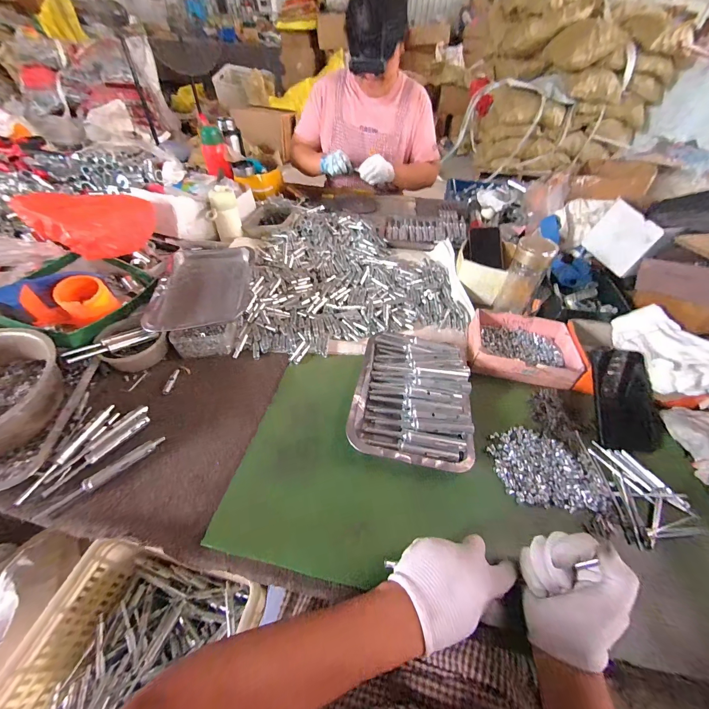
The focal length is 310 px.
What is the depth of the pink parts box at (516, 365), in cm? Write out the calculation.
Edge pixels: (467, 340), (585, 363)
True size ≈ 23.2 cm
Size in the image = √((585 - 467)² + (363 - 340)²) = 120 px
Distance = focal length · true size / size in the image = 310 · 23.2 / 120 = 59.9 cm
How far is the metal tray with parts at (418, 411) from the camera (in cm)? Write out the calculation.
Edge pixels: (410, 334), (410, 464)
True size ≈ 21.4 cm
Size in the image = 464 - 334 = 130 px
Distance = focal length · true size / size in the image = 310 · 21.4 / 130 = 51.0 cm
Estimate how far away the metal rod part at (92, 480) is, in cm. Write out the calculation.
Edge pixels: (37, 523), (161, 437)
True size ≈ 20.7 cm
Size in the image = √((161 - 37)² + (523 - 437)²) = 151 px
Distance = focal length · true size / size in the image = 310 · 20.7 / 151 = 42.5 cm
